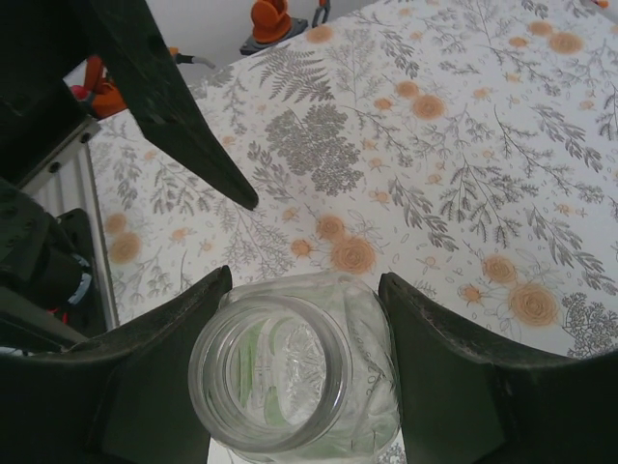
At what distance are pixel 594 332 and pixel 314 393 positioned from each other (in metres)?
0.334

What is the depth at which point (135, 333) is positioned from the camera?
84 mm

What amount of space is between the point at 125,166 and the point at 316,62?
303 mm

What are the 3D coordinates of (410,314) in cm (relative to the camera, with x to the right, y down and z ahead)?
(2.8, 2.4, 10.7)

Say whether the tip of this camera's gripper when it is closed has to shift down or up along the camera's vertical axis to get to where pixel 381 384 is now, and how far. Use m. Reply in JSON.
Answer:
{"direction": "down", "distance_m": 0.027}

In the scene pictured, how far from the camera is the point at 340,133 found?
475mm

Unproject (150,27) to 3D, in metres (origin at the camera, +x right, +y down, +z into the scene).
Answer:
(-0.061, -0.077, 0.142)

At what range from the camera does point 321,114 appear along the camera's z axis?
494 millimetres

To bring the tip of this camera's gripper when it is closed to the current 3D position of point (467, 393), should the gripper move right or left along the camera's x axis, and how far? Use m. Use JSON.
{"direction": "right", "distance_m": 0.030}

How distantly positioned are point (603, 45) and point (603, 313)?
1.160ft

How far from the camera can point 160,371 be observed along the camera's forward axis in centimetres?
8.0

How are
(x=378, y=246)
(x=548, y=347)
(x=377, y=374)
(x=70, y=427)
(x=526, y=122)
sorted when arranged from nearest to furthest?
1. (x=70, y=427)
2. (x=377, y=374)
3. (x=548, y=347)
4. (x=378, y=246)
5. (x=526, y=122)

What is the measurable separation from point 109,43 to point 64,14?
1.8 cm

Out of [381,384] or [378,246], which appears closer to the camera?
[381,384]

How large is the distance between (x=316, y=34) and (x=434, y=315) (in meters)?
0.572

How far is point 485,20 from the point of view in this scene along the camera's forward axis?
1.734 feet

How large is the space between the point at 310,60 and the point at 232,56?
6.62 inches

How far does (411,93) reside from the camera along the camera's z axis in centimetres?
48.7

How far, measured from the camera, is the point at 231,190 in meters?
0.182

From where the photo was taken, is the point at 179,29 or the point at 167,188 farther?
the point at 179,29

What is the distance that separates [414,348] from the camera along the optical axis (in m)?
0.104

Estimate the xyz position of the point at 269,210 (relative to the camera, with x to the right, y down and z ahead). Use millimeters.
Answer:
(-47, -23, 439)

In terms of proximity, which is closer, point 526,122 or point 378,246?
point 378,246

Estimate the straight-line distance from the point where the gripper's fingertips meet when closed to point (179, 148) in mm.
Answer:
87

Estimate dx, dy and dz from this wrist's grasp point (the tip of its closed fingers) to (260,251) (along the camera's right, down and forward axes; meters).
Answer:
(-0.054, 0.004, 0.267)

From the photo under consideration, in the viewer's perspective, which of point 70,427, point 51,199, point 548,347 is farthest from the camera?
point 51,199

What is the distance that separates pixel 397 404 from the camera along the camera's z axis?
117 millimetres
